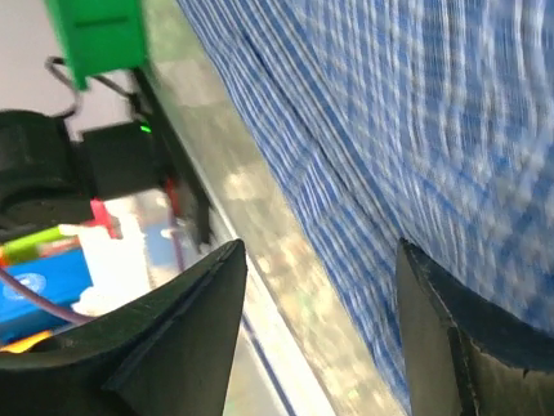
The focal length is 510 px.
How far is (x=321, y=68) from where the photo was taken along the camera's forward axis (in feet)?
0.522

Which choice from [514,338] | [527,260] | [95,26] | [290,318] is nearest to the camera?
[514,338]

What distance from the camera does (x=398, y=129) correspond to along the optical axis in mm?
130

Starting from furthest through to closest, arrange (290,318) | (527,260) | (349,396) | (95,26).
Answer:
(95,26) > (290,318) > (349,396) > (527,260)

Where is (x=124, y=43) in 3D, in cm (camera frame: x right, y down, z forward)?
(-12.5, -13.7, 43.0)

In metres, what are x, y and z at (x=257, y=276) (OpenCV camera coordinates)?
(-0.012, 0.043, 0.323)

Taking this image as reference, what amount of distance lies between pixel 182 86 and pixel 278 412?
0.786ft

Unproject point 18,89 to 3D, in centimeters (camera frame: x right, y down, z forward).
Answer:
(-32.8, -15.2, 68.1)

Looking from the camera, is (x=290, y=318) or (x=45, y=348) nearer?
(x=45, y=348)

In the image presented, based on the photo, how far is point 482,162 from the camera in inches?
4.25

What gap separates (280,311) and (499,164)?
21.0 cm

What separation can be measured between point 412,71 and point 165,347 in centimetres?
8.1

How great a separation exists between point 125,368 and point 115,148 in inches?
14.80

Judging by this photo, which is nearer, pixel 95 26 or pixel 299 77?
pixel 299 77

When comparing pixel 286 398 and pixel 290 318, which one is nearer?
pixel 290 318

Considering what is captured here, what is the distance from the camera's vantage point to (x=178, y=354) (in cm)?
9.3

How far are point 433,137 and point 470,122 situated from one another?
0.013 m

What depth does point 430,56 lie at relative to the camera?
111 mm

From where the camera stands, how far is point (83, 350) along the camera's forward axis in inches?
2.89

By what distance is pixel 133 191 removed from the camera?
0.440 m

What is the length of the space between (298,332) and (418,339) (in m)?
0.177

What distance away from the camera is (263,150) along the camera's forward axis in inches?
7.86

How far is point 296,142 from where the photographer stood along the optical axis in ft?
0.592
